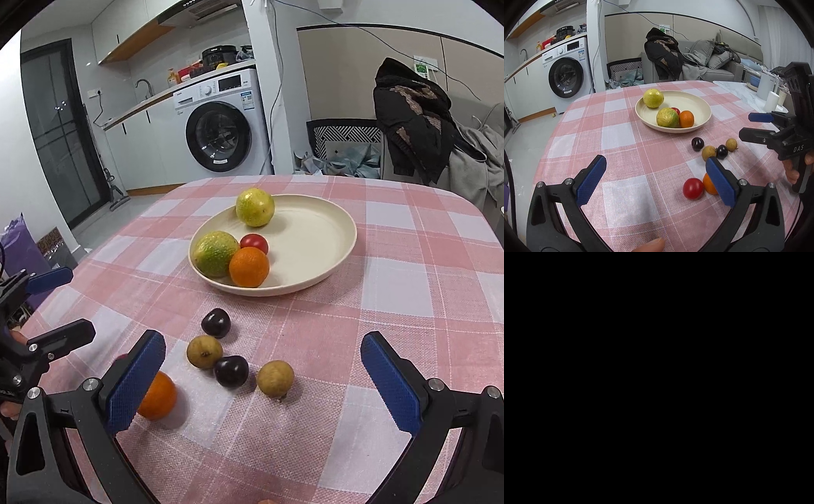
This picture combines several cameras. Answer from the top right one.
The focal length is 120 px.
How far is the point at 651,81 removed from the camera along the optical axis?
3.963ft

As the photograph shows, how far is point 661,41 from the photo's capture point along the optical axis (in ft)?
3.365

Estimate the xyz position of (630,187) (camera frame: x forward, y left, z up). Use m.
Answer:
(0.156, 0.038, -0.099)

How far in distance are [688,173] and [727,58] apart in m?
1.822

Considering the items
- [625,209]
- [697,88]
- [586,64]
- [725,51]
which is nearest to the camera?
[625,209]

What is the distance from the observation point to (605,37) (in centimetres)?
135.4

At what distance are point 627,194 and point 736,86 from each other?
1.114m

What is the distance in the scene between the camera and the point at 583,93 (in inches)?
45.78

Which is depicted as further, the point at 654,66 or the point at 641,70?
the point at 641,70

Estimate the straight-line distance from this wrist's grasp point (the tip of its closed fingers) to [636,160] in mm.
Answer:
83

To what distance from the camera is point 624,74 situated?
1.724 metres

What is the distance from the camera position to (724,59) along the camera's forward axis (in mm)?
1342

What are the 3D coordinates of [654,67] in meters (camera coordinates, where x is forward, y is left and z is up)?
(1.052, 0.009, 0.516)

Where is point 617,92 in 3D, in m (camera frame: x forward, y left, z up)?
(0.457, 0.156, 0.120)

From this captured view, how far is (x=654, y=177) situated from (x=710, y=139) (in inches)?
5.67

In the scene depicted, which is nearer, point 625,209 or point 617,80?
point 625,209

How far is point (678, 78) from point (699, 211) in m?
1.166

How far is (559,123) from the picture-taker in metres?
0.287

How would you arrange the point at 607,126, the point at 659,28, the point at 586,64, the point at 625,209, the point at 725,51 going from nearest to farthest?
the point at 625,209, the point at 607,126, the point at 586,64, the point at 725,51, the point at 659,28

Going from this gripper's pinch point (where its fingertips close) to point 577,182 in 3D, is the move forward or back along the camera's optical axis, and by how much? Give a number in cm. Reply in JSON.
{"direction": "back", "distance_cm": 6.8}

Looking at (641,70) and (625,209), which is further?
(641,70)

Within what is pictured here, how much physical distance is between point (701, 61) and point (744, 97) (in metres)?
0.796

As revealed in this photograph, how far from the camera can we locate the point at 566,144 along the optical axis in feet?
0.720

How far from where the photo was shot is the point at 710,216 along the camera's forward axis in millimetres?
112

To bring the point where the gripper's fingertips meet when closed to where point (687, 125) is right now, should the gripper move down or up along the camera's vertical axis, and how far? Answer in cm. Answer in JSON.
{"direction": "up", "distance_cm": 2.9}

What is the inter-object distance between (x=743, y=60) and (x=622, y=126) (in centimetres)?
238.0

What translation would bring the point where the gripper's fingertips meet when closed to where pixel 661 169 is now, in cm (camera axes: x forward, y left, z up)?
(5.4, -0.9, -4.3)
